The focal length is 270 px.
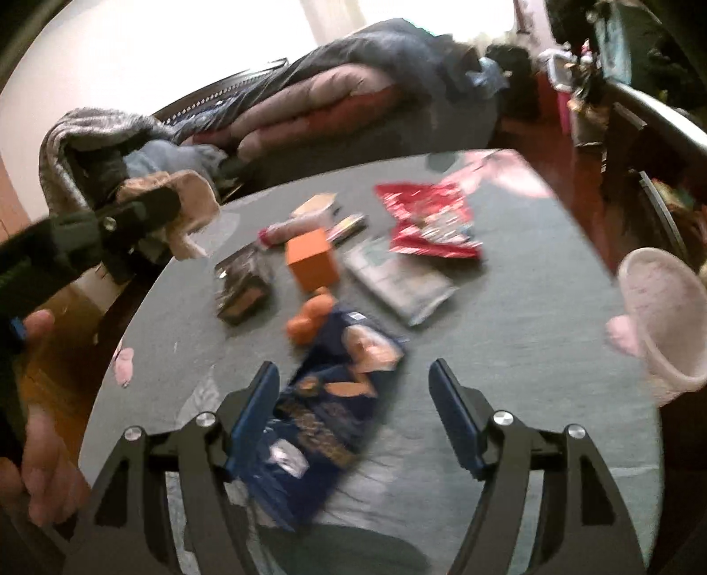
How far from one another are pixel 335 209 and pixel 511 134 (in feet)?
6.85

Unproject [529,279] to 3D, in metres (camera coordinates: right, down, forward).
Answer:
(0.131, -0.006, 0.173)

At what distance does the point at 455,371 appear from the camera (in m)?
0.15

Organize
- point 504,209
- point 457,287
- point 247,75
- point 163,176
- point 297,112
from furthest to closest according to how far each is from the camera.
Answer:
point 247,75 > point 297,112 > point 504,209 > point 457,287 > point 163,176

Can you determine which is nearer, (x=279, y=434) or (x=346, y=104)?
(x=279, y=434)

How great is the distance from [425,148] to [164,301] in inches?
24.43

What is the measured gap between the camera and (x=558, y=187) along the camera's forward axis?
1.05 meters

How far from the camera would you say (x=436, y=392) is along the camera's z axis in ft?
0.34

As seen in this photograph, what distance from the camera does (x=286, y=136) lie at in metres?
0.64

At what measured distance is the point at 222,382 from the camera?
193 millimetres

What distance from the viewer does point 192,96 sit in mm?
1597

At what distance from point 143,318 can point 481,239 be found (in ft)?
1.42

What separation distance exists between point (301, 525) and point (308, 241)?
20.5 centimetres

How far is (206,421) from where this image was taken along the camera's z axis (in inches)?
2.74

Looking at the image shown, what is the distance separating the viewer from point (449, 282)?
195mm

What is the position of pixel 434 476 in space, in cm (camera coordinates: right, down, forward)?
(4.2, 9.7, 11.1)

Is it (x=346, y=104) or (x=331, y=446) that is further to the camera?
(x=346, y=104)

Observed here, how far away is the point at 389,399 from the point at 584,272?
17.9 centimetres

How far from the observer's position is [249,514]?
113mm

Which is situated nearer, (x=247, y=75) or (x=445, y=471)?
(x=445, y=471)

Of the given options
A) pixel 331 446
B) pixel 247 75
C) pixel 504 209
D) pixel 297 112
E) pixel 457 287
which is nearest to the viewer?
pixel 331 446

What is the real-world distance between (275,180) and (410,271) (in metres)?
0.74

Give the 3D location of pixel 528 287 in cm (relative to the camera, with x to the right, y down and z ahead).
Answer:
(12.7, -0.1, 16.8)
